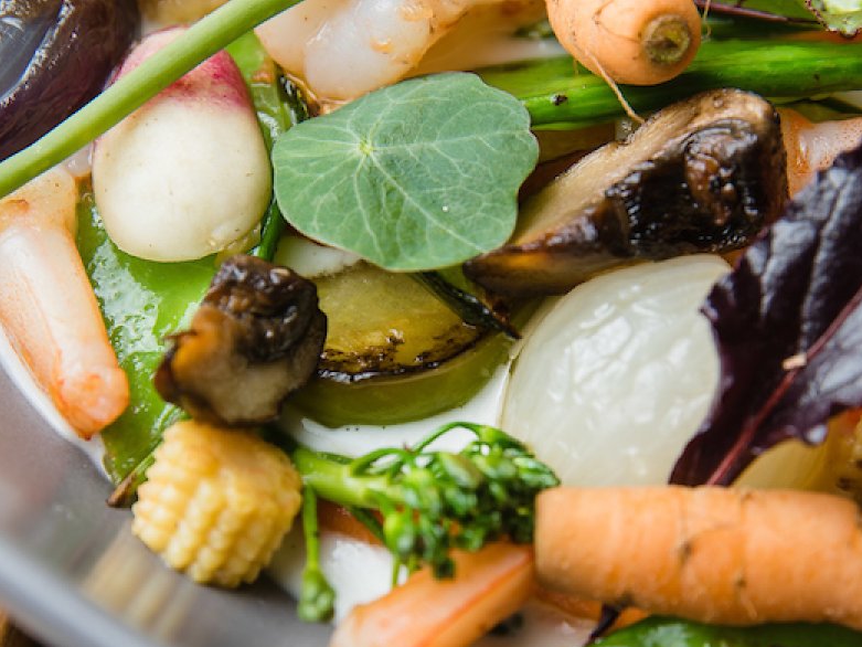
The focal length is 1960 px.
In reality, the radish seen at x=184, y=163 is 22mm wide.
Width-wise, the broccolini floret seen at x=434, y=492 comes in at 16mm.
